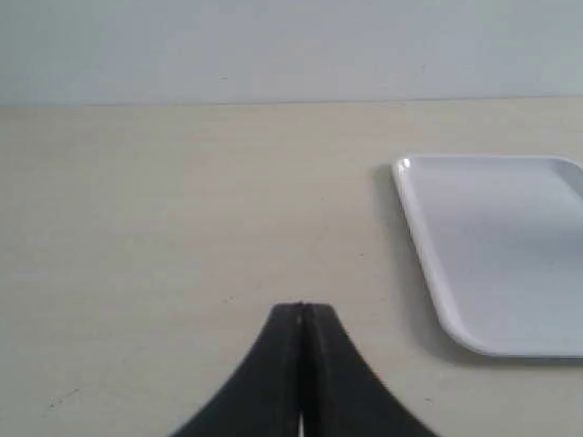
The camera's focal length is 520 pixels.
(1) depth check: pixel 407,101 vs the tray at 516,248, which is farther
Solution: Pixel 407,101.
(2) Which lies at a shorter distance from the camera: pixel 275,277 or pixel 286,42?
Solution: Pixel 275,277.
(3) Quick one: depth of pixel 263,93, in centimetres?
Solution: ~67.0 centimetres.
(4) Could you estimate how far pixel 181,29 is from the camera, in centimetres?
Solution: ~61.1 centimetres.
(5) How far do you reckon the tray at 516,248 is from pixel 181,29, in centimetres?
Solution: ~43.6 centimetres.
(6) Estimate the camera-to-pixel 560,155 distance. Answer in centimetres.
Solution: ~57.1 centimetres.
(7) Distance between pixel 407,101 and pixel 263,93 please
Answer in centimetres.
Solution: ~19.2 centimetres.
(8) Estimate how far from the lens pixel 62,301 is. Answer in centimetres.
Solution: ~38.3 centimetres.
